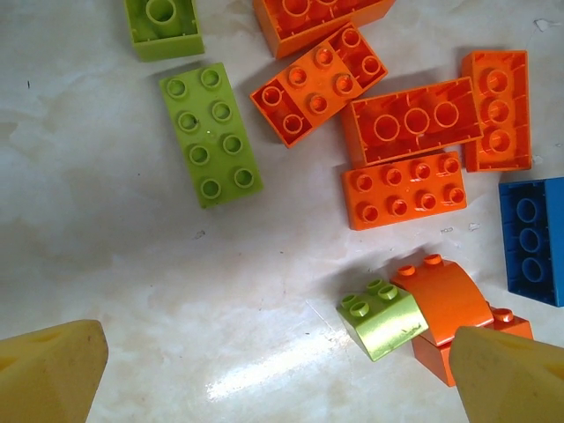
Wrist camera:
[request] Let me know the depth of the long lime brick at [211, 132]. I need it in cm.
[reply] 16.2 centimeters.
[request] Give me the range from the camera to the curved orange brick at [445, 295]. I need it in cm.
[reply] 16.6 centimeters.
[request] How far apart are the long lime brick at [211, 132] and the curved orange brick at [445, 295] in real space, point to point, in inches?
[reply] 5.3 inches.
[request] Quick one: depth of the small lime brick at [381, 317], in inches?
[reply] 6.2 inches.
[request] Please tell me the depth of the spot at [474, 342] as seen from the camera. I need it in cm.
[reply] 8.4 centimeters.
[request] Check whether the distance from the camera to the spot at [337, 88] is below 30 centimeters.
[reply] Yep.
